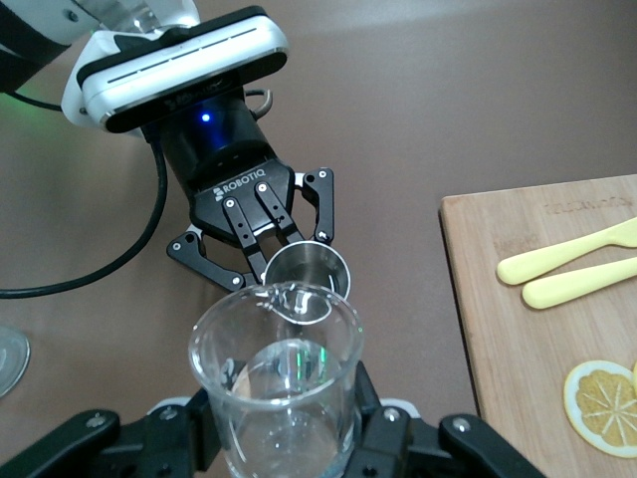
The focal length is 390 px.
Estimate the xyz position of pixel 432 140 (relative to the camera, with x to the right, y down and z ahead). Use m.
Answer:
(0.115, -0.104, 0.399)

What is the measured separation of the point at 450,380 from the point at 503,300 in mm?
75

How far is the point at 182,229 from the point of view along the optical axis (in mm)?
404

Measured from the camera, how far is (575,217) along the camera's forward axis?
1.040 ft

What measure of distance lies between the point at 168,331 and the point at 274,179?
0.686 ft

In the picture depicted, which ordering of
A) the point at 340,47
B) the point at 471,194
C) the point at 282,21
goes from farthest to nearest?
the point at 282,21, the point at 340,47, the point at 471,194

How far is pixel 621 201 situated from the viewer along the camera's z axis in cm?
31.6

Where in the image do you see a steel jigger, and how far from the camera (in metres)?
(309, 274), 0.220 metres

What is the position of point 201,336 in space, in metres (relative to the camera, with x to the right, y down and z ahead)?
(-0.039, 0.031, 0.126)

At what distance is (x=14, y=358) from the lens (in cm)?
35.8

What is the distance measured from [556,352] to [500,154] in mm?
194

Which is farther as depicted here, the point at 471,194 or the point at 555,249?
the point at 471,194

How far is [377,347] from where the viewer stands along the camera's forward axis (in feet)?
1.040

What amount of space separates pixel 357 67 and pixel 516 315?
337 millimetres

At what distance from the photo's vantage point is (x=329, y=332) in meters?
0.139

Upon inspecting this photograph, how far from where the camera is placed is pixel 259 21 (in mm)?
200

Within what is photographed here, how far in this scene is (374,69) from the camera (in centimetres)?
46.0

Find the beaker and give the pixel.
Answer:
(279, 379)

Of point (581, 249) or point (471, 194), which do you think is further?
point (471, 194)
